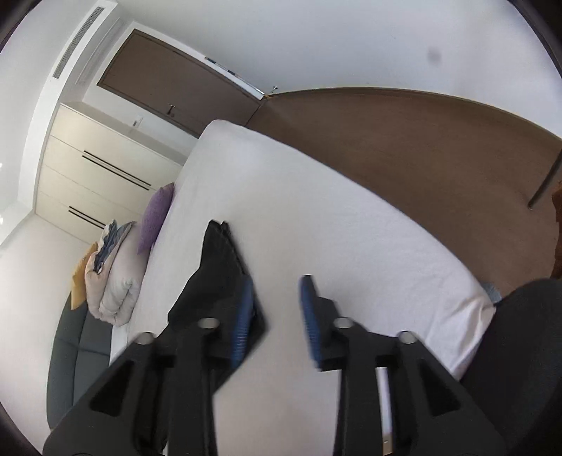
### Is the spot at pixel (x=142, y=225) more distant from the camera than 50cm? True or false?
true

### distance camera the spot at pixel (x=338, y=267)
Its depth is about 19cm.

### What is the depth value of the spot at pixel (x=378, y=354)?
It's 6cm away.

